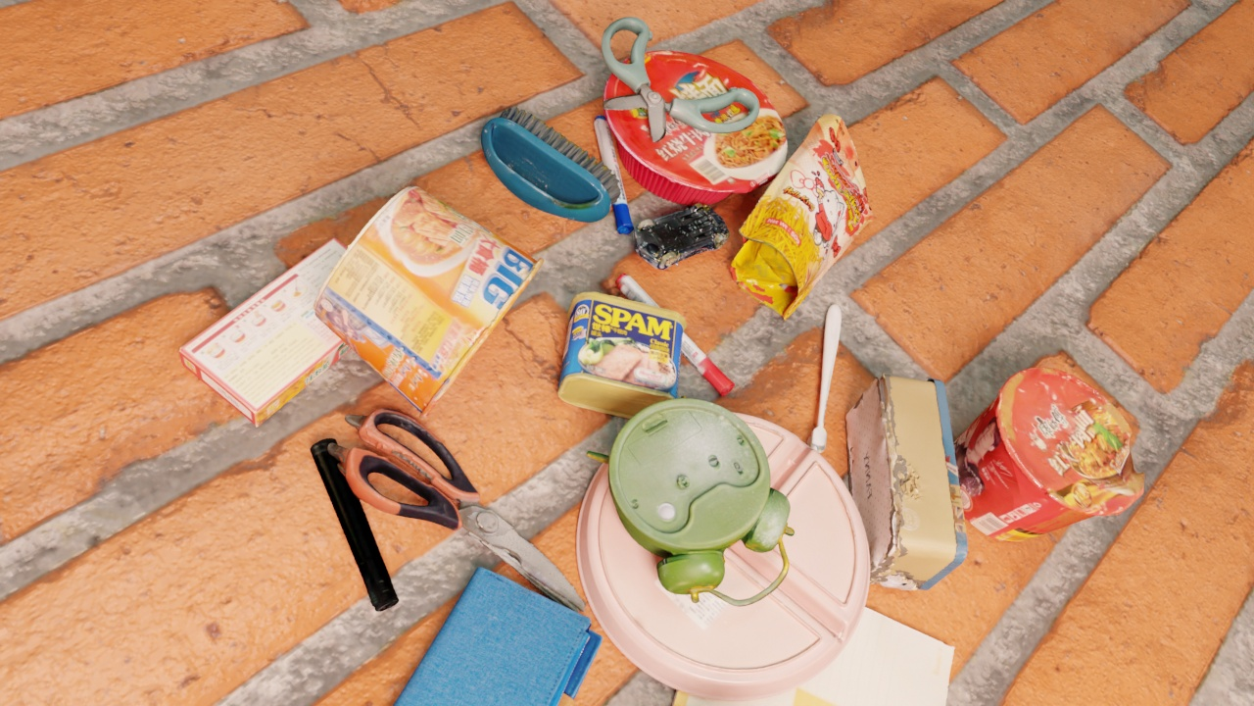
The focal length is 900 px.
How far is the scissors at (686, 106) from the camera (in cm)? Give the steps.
Edges: (604, 30), (749, 125)
Real span across the line of sight: about 17.2 cm
Span in pixels = sqrt((749 - 604)^2 + (125 - 30)^2) = 173 px
Distance = focal length * real span / span in pixels = 900 * 17.2 / 173 = 89.5 cm
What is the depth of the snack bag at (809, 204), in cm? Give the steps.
Edges: (851, 138), (740, 287)
Real span across the line of sight: about 18.5 cm
Span in pixels = sqrt((851 - 740)^2 + (287 - 138)^2) = 186 px
Distance = focal length * real span / span in pixels = 900 * 18.5 / 186 = 89.5 cm
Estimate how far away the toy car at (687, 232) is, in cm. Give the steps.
Edges: (636, 251), (722, 218)
Real span across the line of sight: about 8.8 cm
Span in pixels = sqrt((722 - 636)^2 + (251 - 218)^2) = 92 px
Distance = focal length * real span / span in pixels = 900 * 8.8 / 92 = 86.1 cm
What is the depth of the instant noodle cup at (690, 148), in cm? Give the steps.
Edges: (608, 124), (782, 124)
Real span across the line of sight: about 17.8 cm
Span in pixels = 782 - 608 = 174 px
Distance = focal length * real span / span in pixels = 900 * 17.8 / 174 = 92.1 cm
